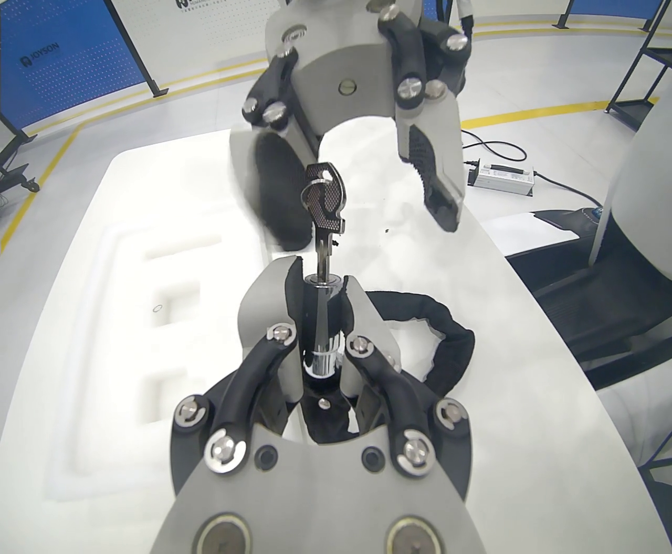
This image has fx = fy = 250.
Is the keyhole near (x=326, y=283) at less than 8 cm from the camera?
no
what is distance of the lock near (x=318, y=336) to the camera
Answer in a sentence.
The picture puts the lock near (x=318, y=336) at a depth of 11.1 cm.
distance camera the key near (x=324, y=196)
Answer in a sentence.
The distance from the camera to the key near (x=324, y=196) comes out to 11.3 cm.
